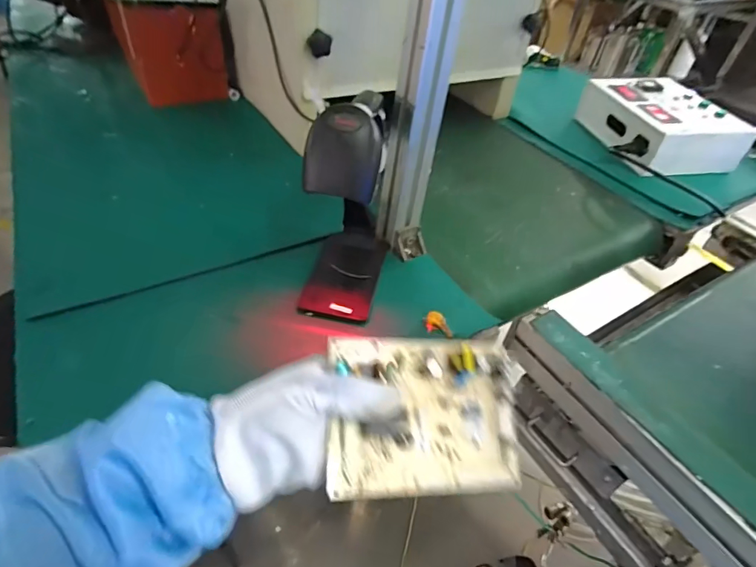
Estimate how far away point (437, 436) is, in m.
0.29
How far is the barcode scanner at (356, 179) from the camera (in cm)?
46.6
